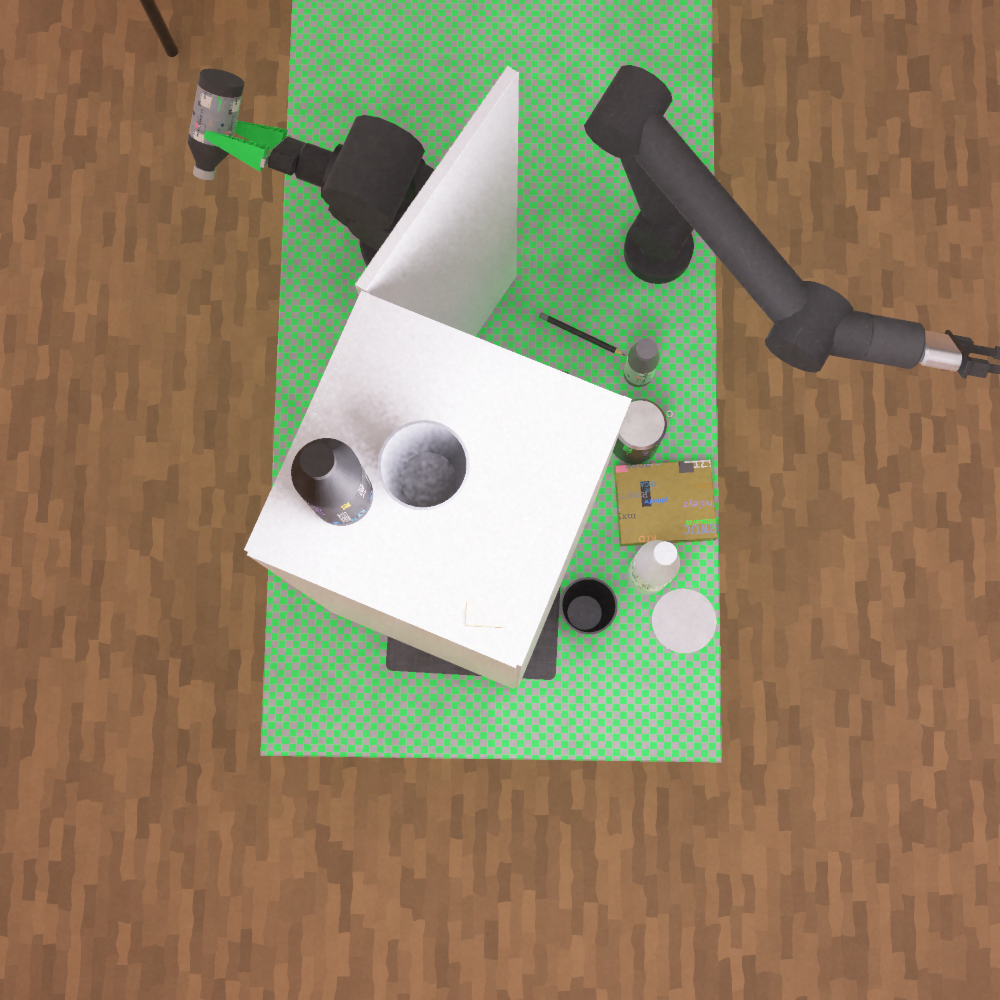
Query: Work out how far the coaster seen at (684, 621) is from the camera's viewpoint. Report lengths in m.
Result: about 1.99m
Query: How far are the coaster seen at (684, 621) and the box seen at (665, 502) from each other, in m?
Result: about 0.17m
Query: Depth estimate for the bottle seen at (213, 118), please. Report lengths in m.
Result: about 1.89m
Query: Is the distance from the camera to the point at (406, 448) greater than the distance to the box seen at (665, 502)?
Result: no
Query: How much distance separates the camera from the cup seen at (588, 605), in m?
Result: about 1.99m
